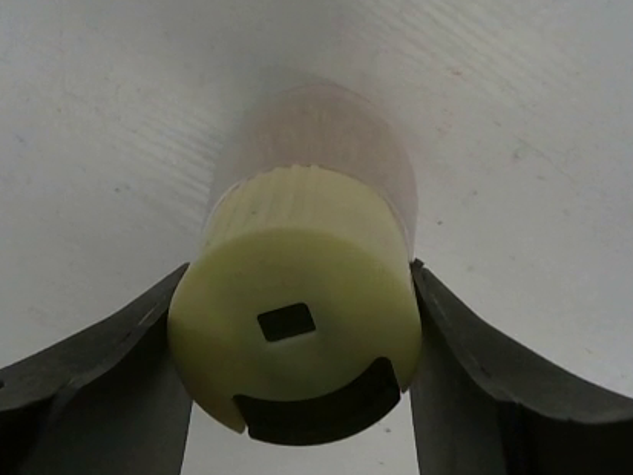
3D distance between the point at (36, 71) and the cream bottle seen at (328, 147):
10.7 cm
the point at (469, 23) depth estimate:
20.5 cm
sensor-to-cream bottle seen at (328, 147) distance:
20.9 cm
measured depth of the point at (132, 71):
21.0 cm
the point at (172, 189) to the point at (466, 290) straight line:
12.2 cm
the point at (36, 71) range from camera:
21.0 cm
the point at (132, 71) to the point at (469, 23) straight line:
12.0 cm
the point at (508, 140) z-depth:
22.0 cm
